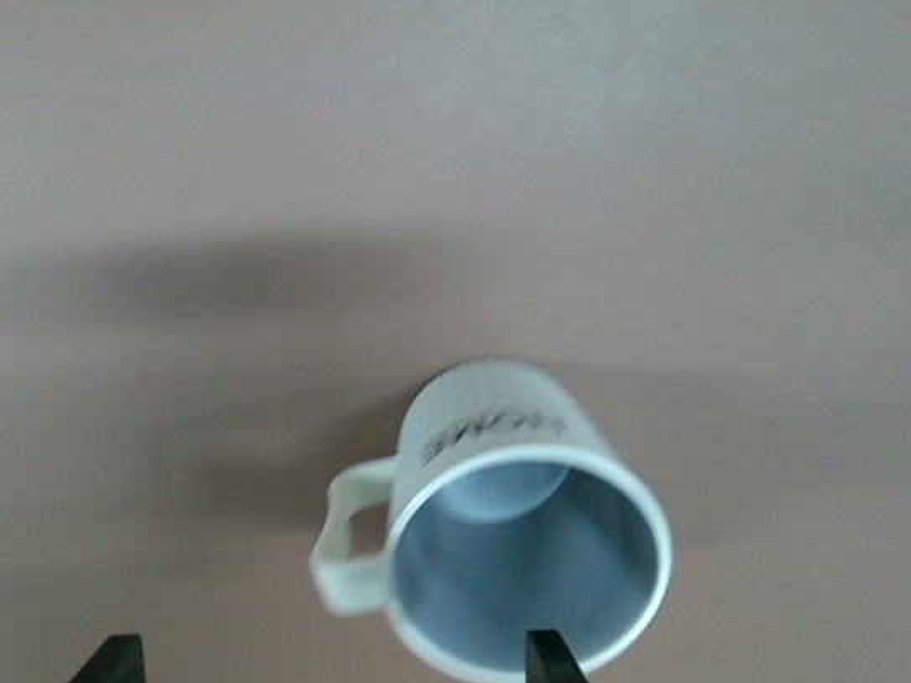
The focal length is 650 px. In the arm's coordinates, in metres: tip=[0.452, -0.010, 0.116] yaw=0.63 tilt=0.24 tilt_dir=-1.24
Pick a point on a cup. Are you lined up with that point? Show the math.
Cup: at (522, 529)
Going straight down, the gripper lands at: (372, 443)
Gap right in the picture: about 0.064 m
Gap up in the picture: about -0.032 m
Picture right, in the arm's axes = (cos(yaw), sin(yaw)) = (cos(0.63), sin(0.63)) = (0.808, 0.589)
Picture up, in the arm's axes = (-sin(yaw), cos(yaw)) = (-0.589, 0.808)
Move = gap right * picture right + gap up * picture up = 0.064 * (0.808, 0.589) + (-0.032) * (-0.589, 0.808) = (0.071, 0.012) m
New position = tip + move = (0.452, -0.010) + (0.071, 0.012) = (0.523, 0.002) m
Distance to move = sqrt(0.071^2 + 0.012^2) = 0.072 m
Lined up (within 0.02 m)? 0.072 >= 0.02, so no
